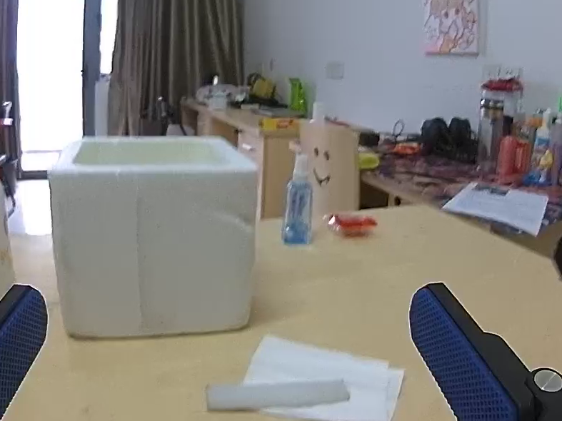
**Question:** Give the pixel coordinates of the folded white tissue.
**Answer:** x=328, y=372

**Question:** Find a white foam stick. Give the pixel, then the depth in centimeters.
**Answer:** x=276, y=394, 29.7 cm

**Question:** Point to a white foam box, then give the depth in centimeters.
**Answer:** x=153, y=233, 36.1 cm

